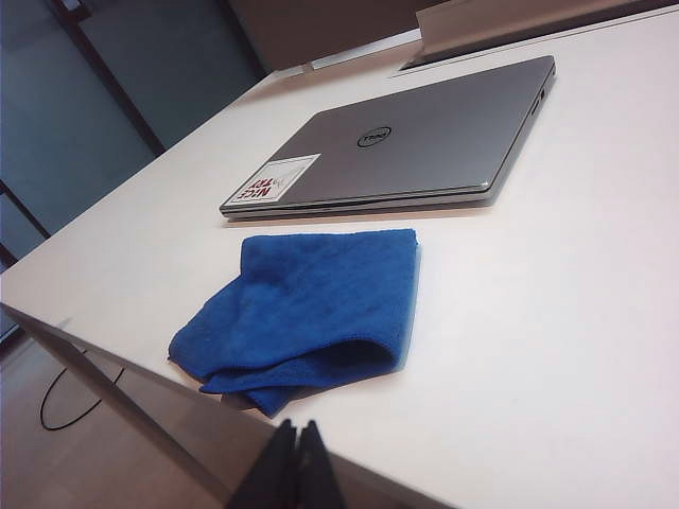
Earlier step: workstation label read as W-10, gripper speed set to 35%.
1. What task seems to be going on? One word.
Folding
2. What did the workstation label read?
It read W-10
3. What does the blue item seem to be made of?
It seems to be made of soft fabric.
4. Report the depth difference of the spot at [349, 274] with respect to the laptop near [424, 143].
-4.1 inches
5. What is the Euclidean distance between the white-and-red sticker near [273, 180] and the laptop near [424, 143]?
7.2 inches
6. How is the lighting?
Bright, slightly washed out
